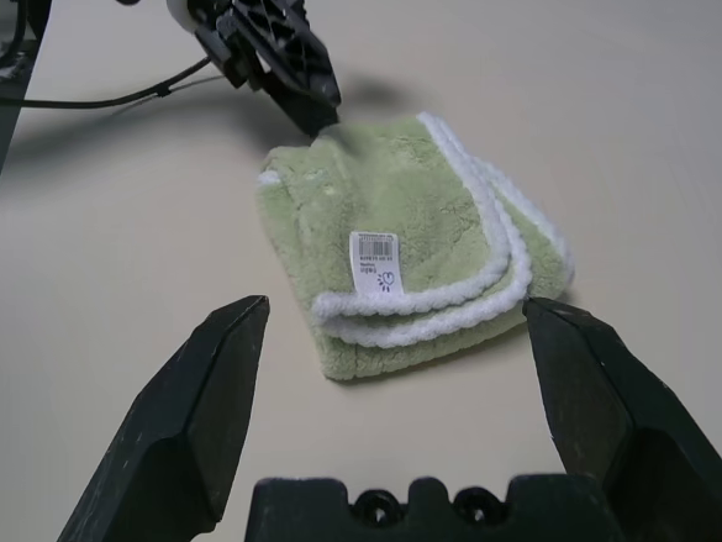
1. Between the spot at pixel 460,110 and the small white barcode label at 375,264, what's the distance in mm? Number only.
218
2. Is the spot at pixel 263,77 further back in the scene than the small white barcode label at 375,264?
Yes
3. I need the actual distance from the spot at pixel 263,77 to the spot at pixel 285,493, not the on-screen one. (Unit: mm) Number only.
309
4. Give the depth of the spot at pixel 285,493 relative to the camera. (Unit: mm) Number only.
63
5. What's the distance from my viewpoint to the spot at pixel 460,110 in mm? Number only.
393
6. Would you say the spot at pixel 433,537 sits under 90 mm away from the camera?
Yes
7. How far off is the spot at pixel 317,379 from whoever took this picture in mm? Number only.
227
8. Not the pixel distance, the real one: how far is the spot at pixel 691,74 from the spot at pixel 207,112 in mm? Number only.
444
